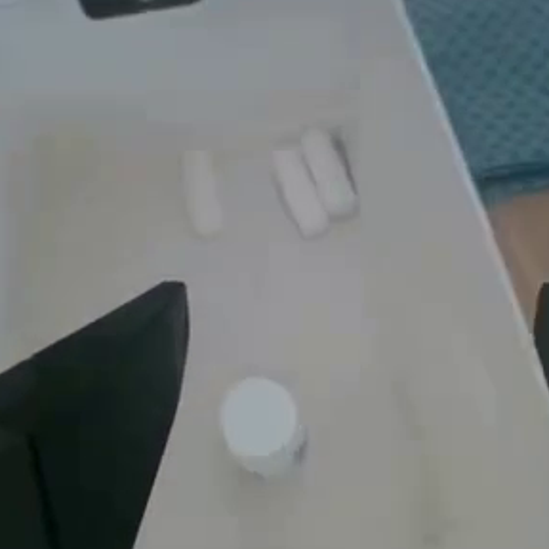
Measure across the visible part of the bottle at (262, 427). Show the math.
True size ~ 4.4 cm
Edge pixels: (223, 441), (299, 414)
Size in pixels = sqrt((299 - 223)**2 + (441 - 414)**2) = 81 px
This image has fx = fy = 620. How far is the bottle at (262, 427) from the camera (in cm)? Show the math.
Depth = focal length * true size / size in pixels = 620 * 4.4 / 81 = 33.7 cm
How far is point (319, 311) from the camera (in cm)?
47.3
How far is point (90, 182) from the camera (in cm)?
54.5
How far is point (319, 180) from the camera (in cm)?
51.6
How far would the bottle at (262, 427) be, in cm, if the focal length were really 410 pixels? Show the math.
Depth = focal length * true size / size in pixels = 410 * 4.4 / 81 = 22.3 cm
